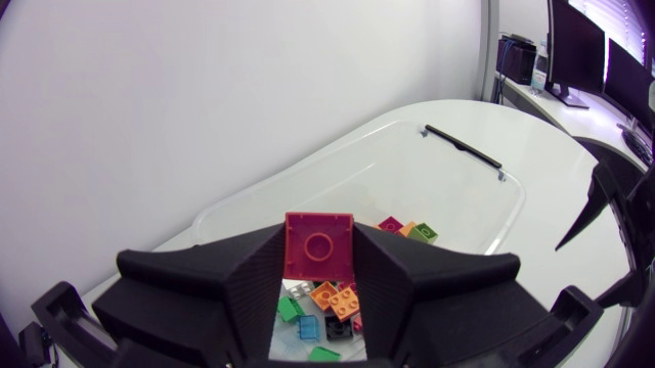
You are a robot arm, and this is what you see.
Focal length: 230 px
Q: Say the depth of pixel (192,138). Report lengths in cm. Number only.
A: 38
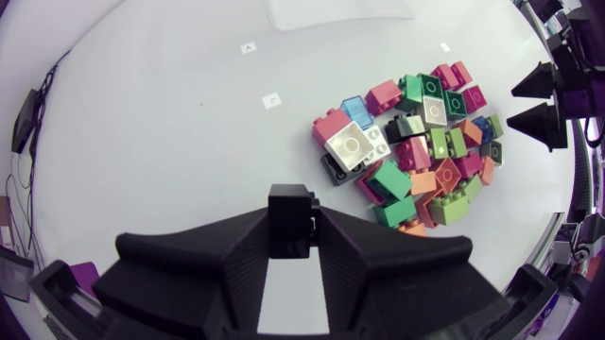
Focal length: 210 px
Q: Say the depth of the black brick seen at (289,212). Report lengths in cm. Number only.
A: 10
